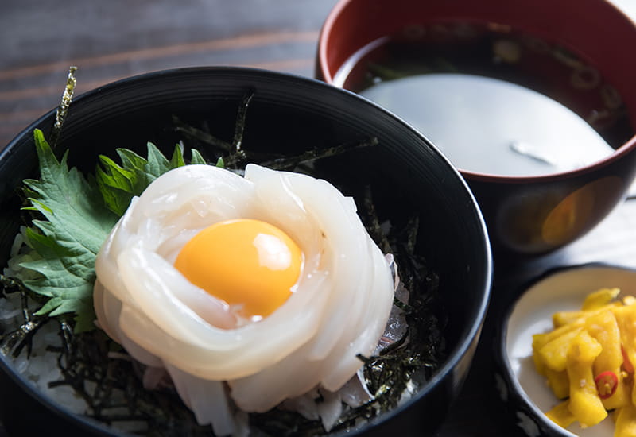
The raw egg yolk is approximately 3.4 centimeters in width.
The depth at the green shiso leaf near (64,236) is 34.3 centimeters.
Measured point to point, the raw egg yolk near (242,264) and the green shiso leaf near (64,236) are 5.8 centimeters apart.
